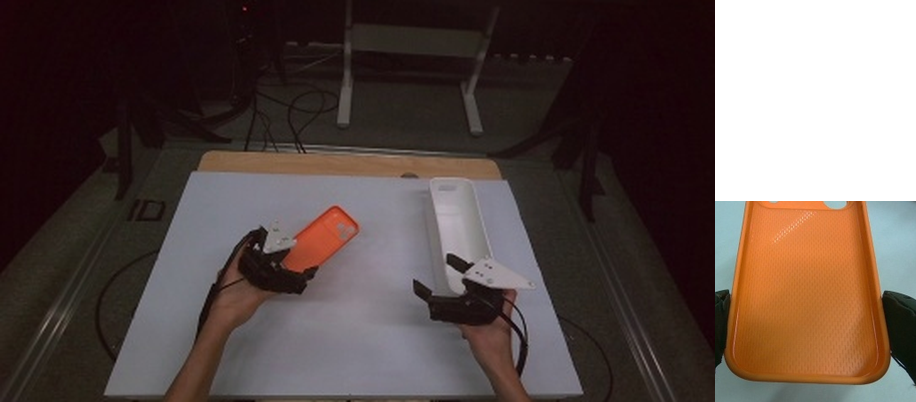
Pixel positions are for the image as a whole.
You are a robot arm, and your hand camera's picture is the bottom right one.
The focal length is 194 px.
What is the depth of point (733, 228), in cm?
27.5
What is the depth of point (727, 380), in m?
0.170
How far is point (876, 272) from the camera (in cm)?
9.9
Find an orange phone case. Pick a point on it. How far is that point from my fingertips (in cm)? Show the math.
Where the fingertips would meet: at (803, 308), depth ~ 11.4 cm
Orange phone case: at (807, 295), depth ~ 10.2 cm
Forward = object depth - fingertip depth = 10.2 - 11.4 = -1.2 cm
Right of the fingertips ~ 0.1 cm
Down from the fingertips ~ -0.7 cm
Total distance = sqrt(forward**2 + right**2 + down**2) = sqrt((-1.2)**2 + 0.1**2 + (-0.7)**2) = 1.4 cm
